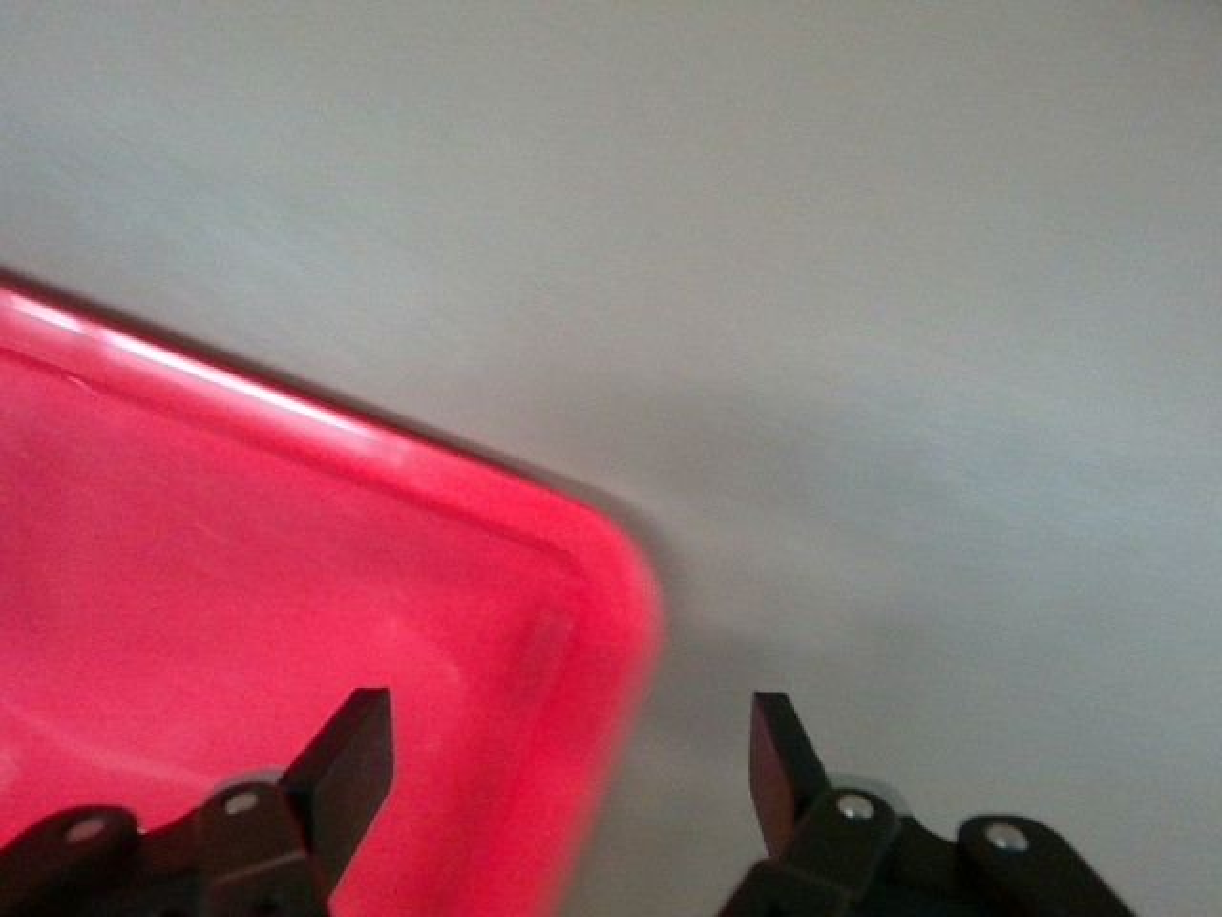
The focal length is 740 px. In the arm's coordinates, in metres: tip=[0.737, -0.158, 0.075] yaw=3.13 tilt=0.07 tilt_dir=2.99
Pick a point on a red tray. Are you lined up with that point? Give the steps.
Red tray: at (231, 553)
Spot straight below the gripper: (569, 648)
Offset right in the picture ≈ -0.102 m
Offset up in the picture ≈ 0.032 m
Picture right, in the arm's axes = (cos(yaw), sin(yaw)) = (cos(3.13), sin(3.13)) = (-1.000, 0.012)
Picture up, in the arm's axes = (-sin(yaw), cos(yaw)) = (-0.012, -1.000)
Move = offset right × picture right + offset up × picture up = -0.102 × (-1.000, 0.012) + 0.032 × (-0.012, -1.000) = (0.102, -0.033) m
Goal = tip + move = (0.737, -0.158) + (0.102, -0.033) = (0.839, -0.191) m
Length of the move = √(0.102² + (-0.033)²) = 0.107 m
Lined up (within 0.02 m)? 0.107 ≥ 0.02, so no
